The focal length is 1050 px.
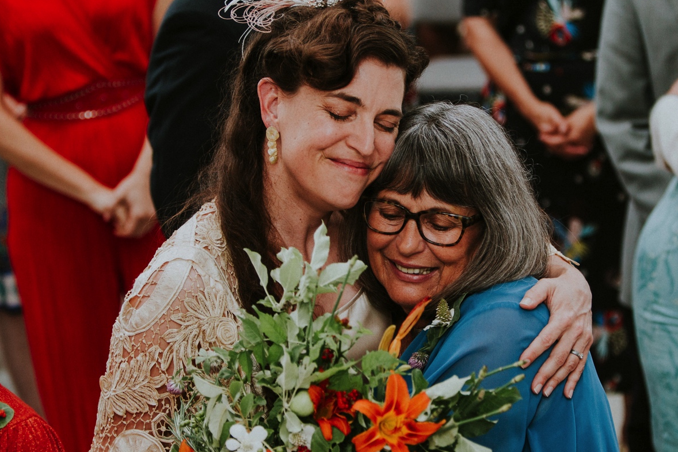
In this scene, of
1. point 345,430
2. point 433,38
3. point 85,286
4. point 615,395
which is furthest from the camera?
point 433,38

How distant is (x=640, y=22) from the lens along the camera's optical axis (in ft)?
10.0

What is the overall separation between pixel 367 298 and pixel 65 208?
4.49ft

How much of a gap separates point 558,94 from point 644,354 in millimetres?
1236

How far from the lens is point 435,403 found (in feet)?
5.03

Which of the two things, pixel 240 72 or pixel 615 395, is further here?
pixel 615 395

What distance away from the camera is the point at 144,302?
1.84 meters

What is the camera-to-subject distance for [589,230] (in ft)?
11.5

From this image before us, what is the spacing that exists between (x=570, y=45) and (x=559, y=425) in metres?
2.07

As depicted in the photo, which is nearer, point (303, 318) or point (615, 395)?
point (303, 318)

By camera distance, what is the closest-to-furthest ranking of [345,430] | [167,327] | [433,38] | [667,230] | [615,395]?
[345,430] < [167,327] < [667,230] < [615,395] < [433,38]

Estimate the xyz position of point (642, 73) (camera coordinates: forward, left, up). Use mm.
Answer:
(3109, -915, 460)

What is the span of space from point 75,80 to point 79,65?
45mm

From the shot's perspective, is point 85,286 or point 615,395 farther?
point 615,395

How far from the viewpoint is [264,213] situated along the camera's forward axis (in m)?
2.00

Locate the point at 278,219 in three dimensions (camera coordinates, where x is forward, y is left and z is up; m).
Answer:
(2.02, 0.12, 0.01)

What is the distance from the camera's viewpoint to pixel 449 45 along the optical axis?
607 cm

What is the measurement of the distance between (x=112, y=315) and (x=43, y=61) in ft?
2.48

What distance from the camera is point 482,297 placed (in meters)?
1.82

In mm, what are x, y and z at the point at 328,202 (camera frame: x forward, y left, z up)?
(1909, 19, 42)

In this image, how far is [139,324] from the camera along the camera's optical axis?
1.83m

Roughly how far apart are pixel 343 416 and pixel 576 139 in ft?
7.08

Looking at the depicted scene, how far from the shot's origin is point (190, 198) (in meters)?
2.17
